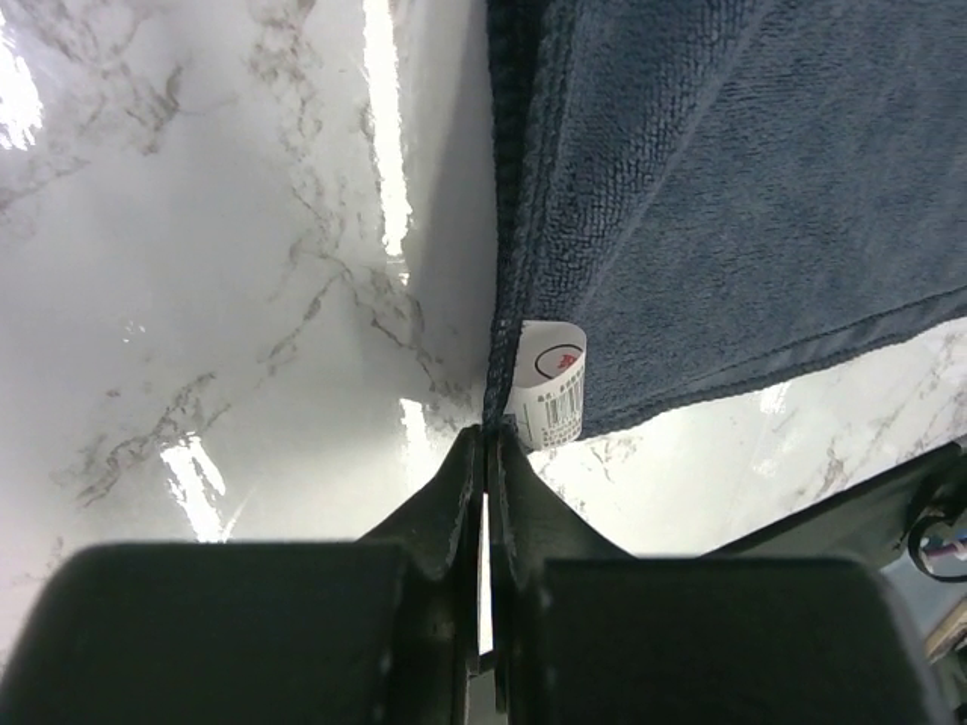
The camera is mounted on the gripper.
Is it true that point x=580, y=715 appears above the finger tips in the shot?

no

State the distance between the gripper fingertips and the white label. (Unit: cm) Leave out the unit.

1.8

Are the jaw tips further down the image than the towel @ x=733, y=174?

yes

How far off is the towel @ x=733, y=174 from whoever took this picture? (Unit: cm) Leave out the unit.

15.0

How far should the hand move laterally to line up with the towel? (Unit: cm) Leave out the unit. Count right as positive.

6.3

